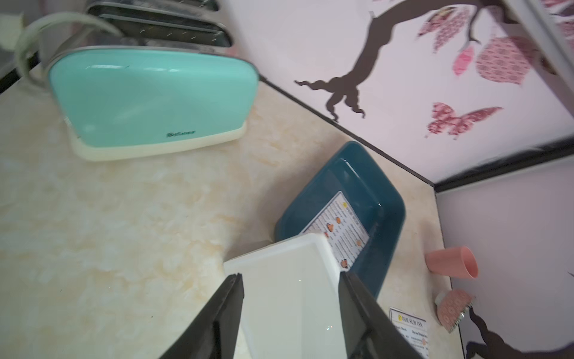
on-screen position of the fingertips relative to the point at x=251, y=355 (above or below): above
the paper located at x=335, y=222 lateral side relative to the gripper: right
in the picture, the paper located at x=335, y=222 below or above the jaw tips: above
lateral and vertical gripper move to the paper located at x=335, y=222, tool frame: right: 4.6 in / down: 9.4 in
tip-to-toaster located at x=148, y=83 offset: left: 6.3 in / up: 2.8 in / forward: 7.3 in
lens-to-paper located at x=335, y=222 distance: 19.6 in
